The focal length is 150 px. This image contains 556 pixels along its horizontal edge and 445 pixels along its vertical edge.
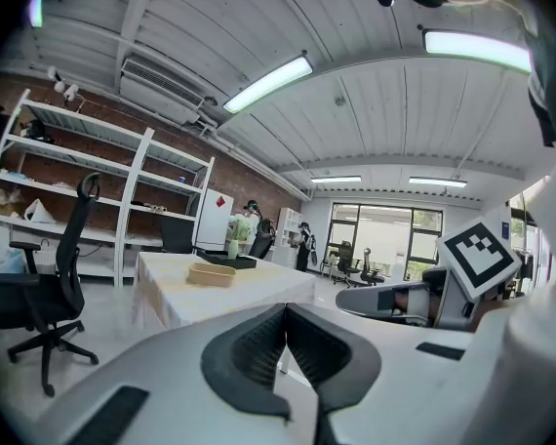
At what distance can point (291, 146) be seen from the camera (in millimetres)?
2943

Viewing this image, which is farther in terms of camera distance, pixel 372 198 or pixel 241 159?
pixel 372 198

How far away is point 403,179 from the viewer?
2.876 metres

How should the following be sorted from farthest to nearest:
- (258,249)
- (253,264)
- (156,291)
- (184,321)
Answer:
(258,249) > (253,264) > (156,291) > (184,321)

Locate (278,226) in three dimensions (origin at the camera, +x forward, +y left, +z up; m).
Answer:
(4.450, -0.014, -0.132)

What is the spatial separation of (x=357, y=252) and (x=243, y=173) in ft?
13.086

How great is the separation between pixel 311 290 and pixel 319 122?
2.435m

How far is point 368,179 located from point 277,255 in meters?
3.277

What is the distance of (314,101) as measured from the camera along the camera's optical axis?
5.590ft

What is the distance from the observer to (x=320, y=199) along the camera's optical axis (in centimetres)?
509.6

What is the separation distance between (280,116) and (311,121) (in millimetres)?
508

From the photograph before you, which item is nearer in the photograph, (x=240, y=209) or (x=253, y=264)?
(x=253, y=264)

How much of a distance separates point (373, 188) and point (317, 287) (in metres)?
3.265

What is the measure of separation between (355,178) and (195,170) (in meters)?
3.105

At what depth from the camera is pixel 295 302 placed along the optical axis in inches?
25.04

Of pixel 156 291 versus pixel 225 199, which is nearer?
pixel 156 291

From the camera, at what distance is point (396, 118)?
1497mm

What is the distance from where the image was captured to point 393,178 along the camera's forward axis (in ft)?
9.815

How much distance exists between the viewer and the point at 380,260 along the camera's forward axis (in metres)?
3.728

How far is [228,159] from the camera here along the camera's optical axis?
9.959 ft

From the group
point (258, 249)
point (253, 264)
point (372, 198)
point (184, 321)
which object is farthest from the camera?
point (372, 198)

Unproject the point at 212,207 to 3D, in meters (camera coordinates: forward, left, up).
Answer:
(2.211, 1.031, 0.245)

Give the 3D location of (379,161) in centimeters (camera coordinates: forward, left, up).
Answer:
(237.6, -192.9, 119.8)
